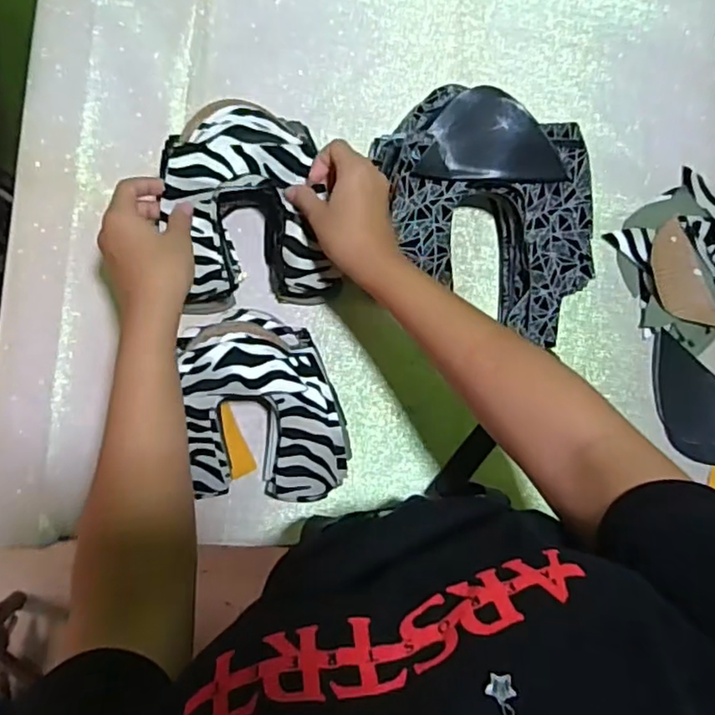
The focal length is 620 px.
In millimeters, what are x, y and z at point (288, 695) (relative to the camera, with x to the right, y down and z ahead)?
(-24, 121, 223)

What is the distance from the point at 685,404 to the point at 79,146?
2.046 feet

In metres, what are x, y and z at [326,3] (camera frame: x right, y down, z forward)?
(-0.031, -0.360, 0.630)

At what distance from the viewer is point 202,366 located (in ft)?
1.653

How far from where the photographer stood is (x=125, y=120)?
0.609 m

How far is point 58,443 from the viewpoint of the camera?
573mm

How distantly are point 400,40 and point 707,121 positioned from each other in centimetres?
31.9

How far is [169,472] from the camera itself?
0.414 meters

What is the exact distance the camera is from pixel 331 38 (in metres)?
0.628

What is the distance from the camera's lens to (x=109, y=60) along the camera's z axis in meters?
0.604

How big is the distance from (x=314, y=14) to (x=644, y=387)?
49.4 cm

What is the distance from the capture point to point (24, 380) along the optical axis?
22.56 inches

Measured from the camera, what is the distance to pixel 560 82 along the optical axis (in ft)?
2.061

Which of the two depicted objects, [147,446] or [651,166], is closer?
[147,446]

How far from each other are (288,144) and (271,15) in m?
0.203

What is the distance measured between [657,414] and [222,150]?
0.458m

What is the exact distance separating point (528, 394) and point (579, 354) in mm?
247

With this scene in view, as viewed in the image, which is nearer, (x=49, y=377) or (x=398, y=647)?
(x=398, y=647)

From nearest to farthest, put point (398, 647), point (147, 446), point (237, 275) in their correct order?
point (398, 647), point (147, 446), point (237, 275)

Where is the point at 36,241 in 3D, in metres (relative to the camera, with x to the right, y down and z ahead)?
(-0.301, -0.109, 0.584)

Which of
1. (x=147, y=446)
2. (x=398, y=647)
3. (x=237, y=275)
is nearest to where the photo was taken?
(x=398, y=647)

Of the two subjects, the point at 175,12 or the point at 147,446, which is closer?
the point at 147,446

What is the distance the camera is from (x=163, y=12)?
24.21 inches
